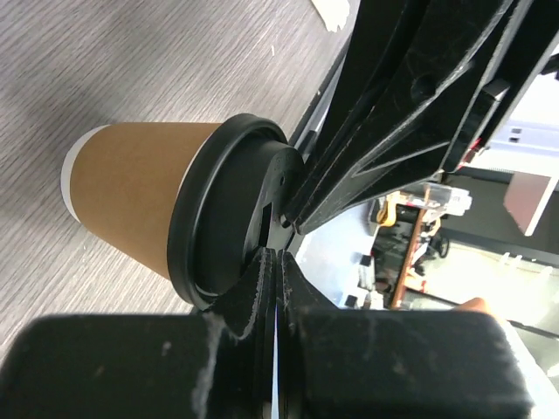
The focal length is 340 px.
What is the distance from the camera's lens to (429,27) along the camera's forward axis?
114 mm

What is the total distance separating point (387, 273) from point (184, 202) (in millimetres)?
3118

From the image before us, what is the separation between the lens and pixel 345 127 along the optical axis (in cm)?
14.3

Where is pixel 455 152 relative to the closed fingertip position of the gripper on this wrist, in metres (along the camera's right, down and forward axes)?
(0.086, -0.046, 0.011)

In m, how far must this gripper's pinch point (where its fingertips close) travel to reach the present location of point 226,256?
0.032

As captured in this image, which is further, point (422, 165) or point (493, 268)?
point (493, 268)

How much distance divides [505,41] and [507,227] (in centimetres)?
453.8

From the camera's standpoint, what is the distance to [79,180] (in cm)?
15.8

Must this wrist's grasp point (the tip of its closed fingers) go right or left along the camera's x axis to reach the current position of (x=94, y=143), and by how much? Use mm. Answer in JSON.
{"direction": "left", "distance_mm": 84}

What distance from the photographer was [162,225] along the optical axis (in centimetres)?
12.6

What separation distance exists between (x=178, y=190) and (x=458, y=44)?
106 mm

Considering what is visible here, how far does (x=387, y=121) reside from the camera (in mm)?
131

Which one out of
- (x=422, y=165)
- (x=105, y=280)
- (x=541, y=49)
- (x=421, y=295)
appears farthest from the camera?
(x=421, y=295)

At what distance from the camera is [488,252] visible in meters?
3.868

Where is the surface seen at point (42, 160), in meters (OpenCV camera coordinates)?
(-0.111, -0.024, 0.158)

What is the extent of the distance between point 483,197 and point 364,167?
4.636m

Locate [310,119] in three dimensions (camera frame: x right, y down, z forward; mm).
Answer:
(36, -111, 411)

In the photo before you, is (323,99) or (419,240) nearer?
(323,99)

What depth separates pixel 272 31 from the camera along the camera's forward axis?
301mm

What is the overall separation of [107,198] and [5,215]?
50mm

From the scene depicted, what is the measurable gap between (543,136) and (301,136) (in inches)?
10.27

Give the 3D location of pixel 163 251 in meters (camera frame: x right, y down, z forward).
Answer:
(-0.043, 0.015, 0.127)

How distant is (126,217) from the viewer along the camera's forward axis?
13.8 cm

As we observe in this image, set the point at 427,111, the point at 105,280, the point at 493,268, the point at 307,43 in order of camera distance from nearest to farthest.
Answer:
the point at 427,111 → the point at 105,280 → the point at 307,43 → the point at 493,268

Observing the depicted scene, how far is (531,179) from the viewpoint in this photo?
995mm

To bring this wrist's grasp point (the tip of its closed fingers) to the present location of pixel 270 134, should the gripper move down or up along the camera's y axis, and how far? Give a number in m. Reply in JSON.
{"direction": "up", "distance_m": 0.052}

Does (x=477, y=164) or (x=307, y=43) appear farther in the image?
(x=477, y=164)
